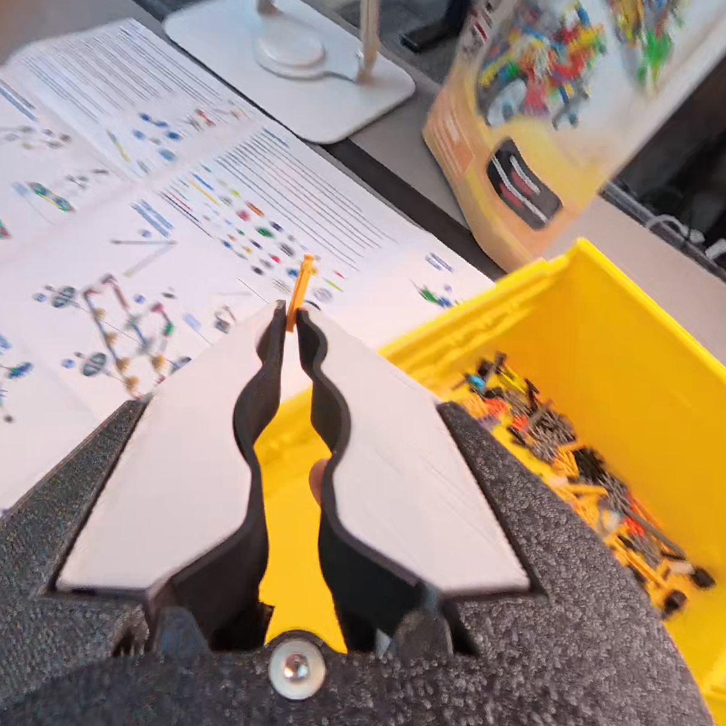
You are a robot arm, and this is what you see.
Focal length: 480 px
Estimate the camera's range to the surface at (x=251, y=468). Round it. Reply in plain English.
I'd estimate 8 centimetres.
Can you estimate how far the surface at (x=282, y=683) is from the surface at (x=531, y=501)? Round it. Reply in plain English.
About 5 centimetres.
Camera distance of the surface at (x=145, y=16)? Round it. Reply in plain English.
The depth is 46 centimetres.
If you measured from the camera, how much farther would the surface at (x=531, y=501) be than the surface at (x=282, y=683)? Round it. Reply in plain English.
Looks like 3 centimetres.
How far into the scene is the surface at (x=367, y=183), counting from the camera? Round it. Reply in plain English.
The surface at (x=367, y=183) sits about 43 centimetres away.
